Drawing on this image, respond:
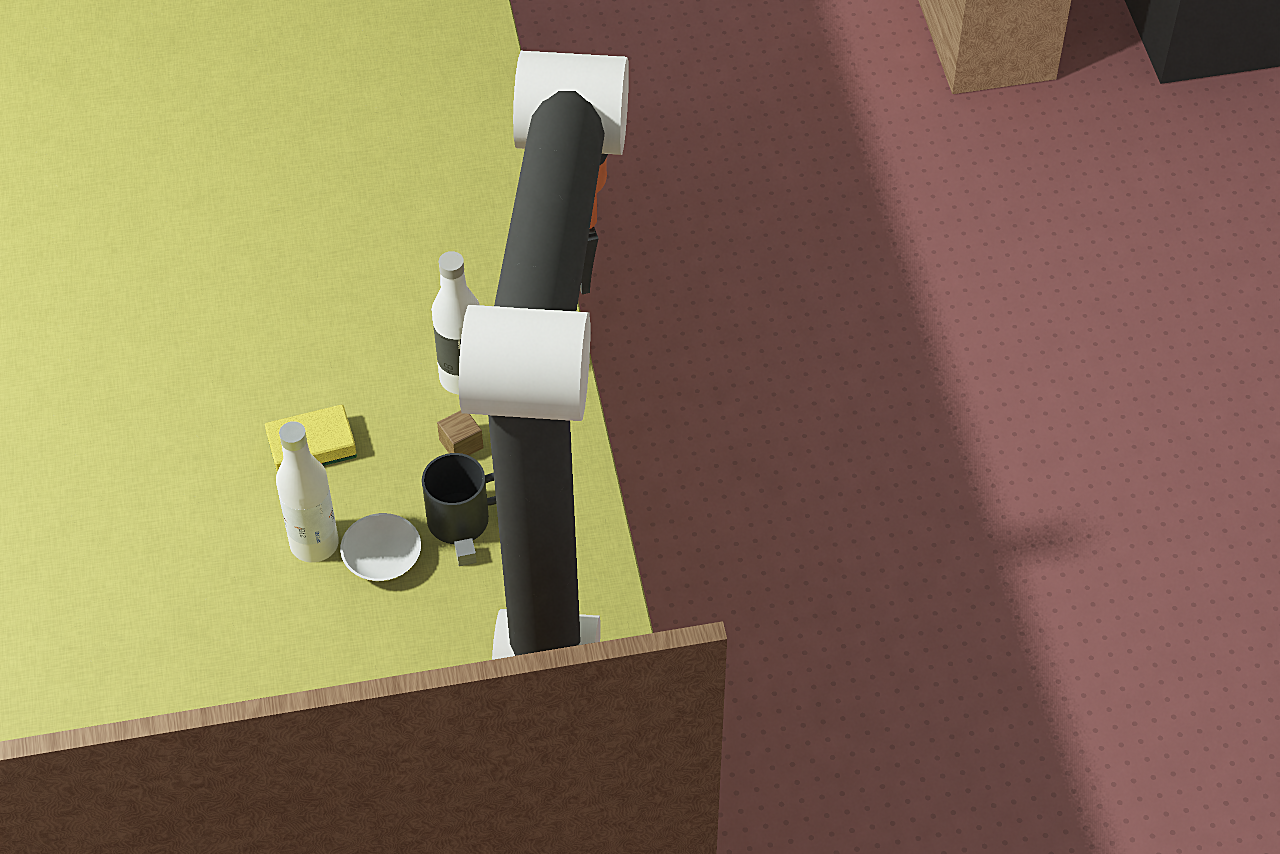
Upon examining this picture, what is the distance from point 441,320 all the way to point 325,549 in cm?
31.5

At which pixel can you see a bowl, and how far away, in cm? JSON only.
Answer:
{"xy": [380, 547], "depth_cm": 303.8}

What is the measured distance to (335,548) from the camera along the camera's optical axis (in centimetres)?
303.8

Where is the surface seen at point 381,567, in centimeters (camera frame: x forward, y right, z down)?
(302.2, -31.3, 17.0)

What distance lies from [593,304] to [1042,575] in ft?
2.850

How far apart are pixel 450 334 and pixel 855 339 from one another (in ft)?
3.751

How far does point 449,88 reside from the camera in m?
3.490

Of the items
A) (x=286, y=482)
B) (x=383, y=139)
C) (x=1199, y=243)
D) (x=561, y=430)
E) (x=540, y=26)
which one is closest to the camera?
(x=561, y=430)

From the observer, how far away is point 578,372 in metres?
2.269

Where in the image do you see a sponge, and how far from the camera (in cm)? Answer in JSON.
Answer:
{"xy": [320, 434], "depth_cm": 310.5}

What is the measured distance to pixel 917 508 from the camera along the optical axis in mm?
3866

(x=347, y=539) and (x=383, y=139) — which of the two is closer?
(x=347, y=539)

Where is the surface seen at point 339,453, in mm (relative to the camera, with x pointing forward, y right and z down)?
(3103, -374, 33)

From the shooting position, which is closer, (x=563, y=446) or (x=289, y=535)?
(x=563, y=446)

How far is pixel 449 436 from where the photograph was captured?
3.090 m

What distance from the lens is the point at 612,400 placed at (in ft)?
13.088

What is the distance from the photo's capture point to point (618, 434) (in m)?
3.950

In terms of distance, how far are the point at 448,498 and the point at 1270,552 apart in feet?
4.640

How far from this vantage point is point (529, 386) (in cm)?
227.6
